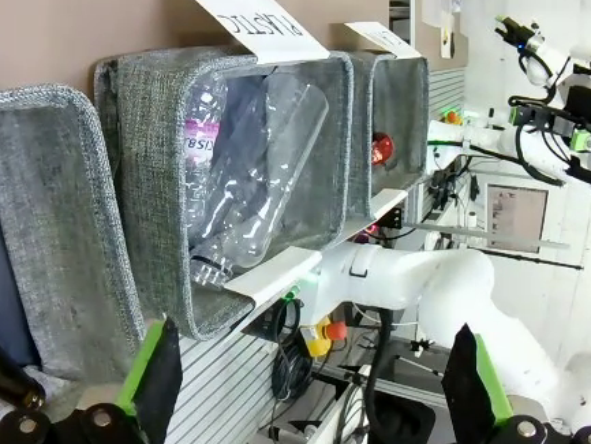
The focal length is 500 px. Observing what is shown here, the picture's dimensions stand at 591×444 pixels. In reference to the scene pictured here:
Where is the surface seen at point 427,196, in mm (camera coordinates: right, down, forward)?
(562, -109, 2053)

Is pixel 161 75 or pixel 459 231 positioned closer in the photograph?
pixel 161 75

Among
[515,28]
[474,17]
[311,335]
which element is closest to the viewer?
[311,335]

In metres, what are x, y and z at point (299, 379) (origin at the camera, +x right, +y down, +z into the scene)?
(0.011, 0.353, 1.078)

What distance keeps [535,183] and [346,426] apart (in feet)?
6.164

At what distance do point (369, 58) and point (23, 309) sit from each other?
18.90 inches

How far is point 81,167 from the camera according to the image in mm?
270

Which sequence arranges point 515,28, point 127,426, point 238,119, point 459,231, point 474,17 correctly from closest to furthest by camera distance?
point 127,426
point 238,119
point 515,28
point 459,231
point 474,17

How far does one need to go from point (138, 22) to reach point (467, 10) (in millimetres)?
3117

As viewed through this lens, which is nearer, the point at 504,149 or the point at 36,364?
the point at 36,364

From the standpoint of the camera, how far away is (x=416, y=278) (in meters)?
0.822

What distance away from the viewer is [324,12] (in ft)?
2.191

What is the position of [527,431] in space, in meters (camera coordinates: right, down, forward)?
(0.051, 0.046, 0.094)

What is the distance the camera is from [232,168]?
0.528m

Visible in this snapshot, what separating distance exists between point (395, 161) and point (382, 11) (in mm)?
286

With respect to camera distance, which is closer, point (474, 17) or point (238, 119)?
point (238, 119)

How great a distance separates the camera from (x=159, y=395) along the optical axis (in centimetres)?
11.6

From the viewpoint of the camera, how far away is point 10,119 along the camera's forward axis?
0.907 feet

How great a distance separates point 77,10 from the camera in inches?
12.77

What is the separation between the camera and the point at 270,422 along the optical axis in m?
1.047

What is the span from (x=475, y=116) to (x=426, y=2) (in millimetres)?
667

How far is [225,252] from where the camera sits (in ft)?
1.704

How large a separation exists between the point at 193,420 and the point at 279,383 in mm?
278
